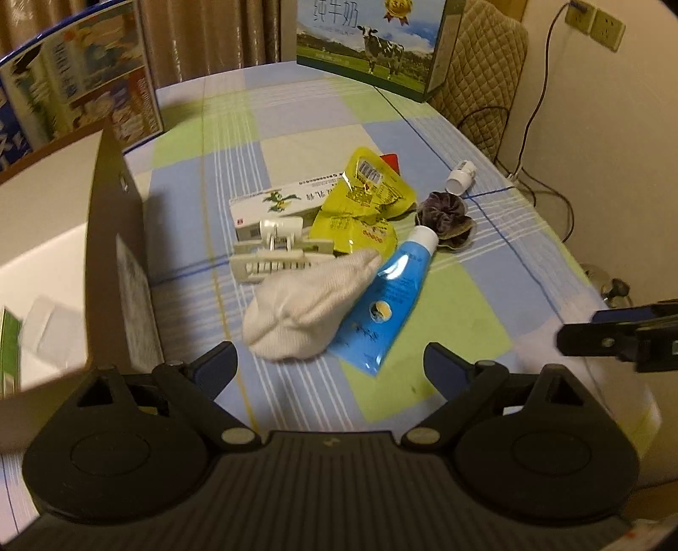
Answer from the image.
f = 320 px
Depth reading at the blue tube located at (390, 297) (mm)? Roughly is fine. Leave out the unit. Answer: 257
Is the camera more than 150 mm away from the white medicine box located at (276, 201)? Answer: Yes.
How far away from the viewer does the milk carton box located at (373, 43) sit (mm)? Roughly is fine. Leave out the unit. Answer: 430
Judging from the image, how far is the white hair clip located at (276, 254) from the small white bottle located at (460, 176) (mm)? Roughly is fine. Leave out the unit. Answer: 233
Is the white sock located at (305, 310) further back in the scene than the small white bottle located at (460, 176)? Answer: No.
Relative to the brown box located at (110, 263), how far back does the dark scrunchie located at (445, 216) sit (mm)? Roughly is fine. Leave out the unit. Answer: 117
